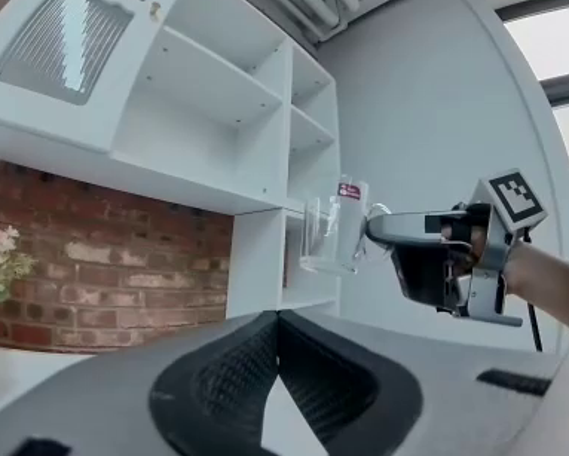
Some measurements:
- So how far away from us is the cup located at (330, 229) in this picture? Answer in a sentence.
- The distance from the camera to the cup located at (330, 229) is 0.24 m.
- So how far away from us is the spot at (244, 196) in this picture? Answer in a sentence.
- The distance from the camera to the spot at (244, 196) is 0.51 m.
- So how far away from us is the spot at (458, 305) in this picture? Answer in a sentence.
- The distance from the camera to the spot at (458, 305) is 0.20 m.
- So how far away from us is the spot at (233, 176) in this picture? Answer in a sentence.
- The distance from the camera to the spot at (233, 176) is 0.74 m.
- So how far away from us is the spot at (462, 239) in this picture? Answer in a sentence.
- The distance from the camera to the spot at (462, 239) is 0.19 m.
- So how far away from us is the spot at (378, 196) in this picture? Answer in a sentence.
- The distance from the camera to the spot at (378, 196) is 1.02 m.
